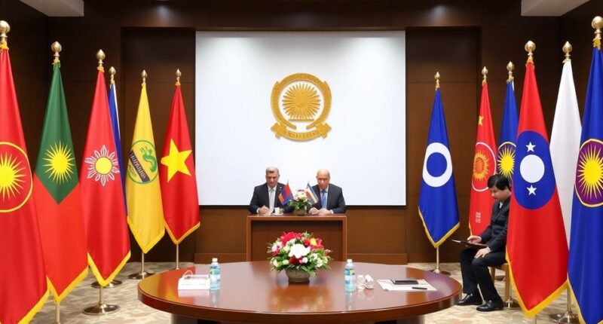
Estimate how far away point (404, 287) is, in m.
3.535
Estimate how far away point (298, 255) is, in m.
3.643
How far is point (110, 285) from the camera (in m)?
7.008
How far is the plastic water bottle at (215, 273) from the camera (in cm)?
349.4
